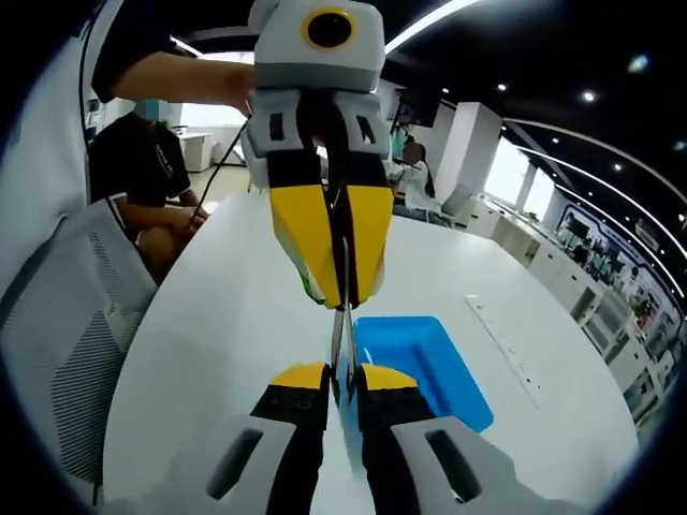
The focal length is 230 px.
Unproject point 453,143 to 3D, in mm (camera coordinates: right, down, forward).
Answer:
(2113, -2310, 3600)

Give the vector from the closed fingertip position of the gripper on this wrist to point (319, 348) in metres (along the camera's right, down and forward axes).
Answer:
(-0.035, 0.044, 0.138)

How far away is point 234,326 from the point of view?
253mm

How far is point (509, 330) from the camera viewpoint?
0.38 meters

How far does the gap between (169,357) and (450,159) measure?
184.74 inches

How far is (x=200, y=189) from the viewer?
2.52 m

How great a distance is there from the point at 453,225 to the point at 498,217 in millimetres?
1114

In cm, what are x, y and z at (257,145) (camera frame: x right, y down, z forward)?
(-4.0, -5.3, 8.9)

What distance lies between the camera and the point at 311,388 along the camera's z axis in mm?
78

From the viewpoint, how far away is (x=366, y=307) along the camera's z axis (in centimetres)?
35.2

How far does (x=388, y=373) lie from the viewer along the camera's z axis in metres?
0.09

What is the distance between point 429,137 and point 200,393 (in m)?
4.84

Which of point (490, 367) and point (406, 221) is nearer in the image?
point (490, 367)

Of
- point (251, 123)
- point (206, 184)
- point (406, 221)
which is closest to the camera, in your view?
point (251, 123)

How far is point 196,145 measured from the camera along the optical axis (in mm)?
2859

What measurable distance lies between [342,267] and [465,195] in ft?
7.52

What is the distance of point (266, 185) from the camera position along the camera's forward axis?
0.09m

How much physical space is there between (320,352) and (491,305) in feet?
1.36

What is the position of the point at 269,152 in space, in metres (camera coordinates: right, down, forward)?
(-0.033, -0.049, 0.089)

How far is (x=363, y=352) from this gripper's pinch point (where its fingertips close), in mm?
104

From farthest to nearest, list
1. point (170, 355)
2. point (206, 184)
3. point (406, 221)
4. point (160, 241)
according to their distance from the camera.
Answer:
point (206, 184) → point (406, 221) → point (160, 241) → point (170, 355)

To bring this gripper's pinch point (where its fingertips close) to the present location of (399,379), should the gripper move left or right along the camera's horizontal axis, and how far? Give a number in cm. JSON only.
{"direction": "right", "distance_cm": 2.0}

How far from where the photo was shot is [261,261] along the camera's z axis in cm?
38.4

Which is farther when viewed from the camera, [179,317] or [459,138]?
[459,138]

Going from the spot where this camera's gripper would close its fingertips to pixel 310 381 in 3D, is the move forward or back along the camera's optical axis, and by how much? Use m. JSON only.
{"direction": "back", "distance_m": 0.042}

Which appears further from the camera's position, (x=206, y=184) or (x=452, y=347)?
(x=206, y=184)

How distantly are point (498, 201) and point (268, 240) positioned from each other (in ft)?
17.34
